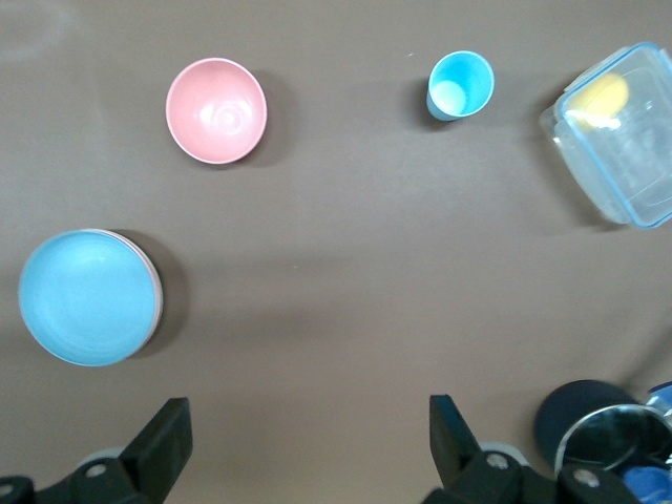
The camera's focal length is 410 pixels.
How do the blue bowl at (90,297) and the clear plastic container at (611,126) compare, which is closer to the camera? the clear plastic container
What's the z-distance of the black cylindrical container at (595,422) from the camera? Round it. 53 cm
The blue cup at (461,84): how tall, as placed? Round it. 5 cm
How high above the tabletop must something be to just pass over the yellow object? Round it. 5 cm
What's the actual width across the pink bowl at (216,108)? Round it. 14 cm
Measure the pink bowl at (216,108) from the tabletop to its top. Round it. 3 cm
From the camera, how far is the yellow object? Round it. 51 cm
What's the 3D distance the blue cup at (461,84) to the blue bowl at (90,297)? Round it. 62 cm
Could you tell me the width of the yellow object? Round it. 8 cm
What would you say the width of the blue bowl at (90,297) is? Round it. 20 cm
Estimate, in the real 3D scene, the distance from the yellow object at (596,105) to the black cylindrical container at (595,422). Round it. 41 cm
